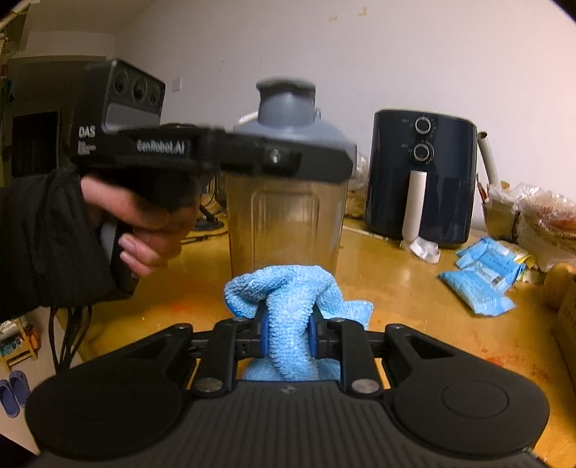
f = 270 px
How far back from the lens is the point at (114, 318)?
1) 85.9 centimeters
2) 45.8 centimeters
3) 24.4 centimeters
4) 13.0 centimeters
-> 3) 24.4 centimeters
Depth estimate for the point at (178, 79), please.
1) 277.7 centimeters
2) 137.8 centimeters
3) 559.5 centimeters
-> 2) 137.8 centimeters
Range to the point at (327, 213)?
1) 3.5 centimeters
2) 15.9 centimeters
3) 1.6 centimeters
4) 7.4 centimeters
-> 2) 15.9 centimeters
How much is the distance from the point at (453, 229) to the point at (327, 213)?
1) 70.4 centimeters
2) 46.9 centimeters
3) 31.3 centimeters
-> 2) 46.9 centimeters
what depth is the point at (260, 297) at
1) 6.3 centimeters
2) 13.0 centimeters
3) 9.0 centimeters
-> 2) 13.0 centimeters
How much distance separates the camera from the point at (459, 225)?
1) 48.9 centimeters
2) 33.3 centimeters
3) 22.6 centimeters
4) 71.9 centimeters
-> 1) 48.9 centimeters
